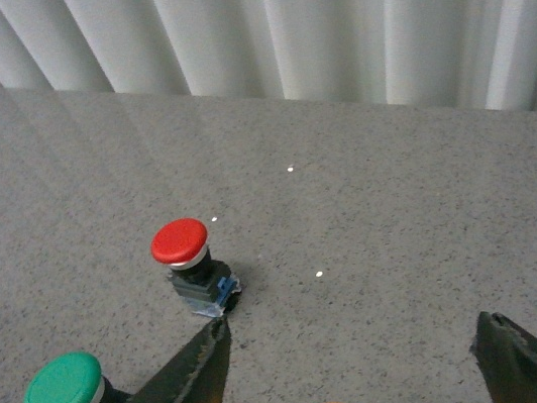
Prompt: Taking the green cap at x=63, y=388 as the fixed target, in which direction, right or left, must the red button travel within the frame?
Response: Left

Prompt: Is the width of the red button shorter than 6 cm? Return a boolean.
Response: True

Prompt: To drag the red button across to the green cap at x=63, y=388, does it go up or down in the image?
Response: Down

